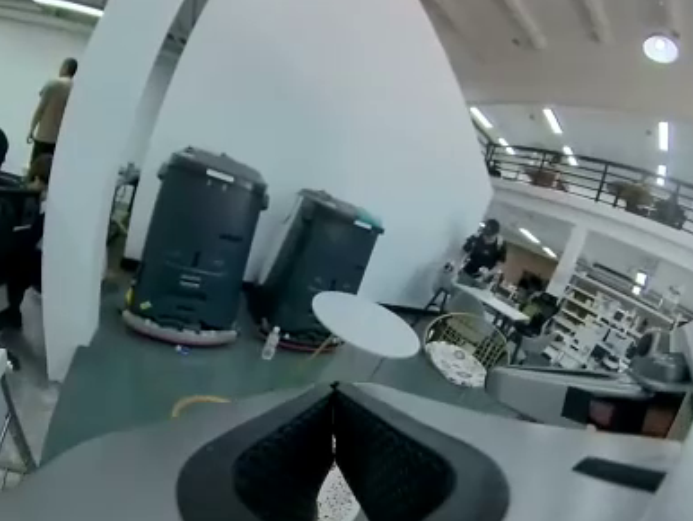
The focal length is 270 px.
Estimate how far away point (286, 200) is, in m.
2.249
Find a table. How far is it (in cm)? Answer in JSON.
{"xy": [367, 326], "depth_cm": 109.3}
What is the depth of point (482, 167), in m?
3.199
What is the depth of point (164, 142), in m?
1.699
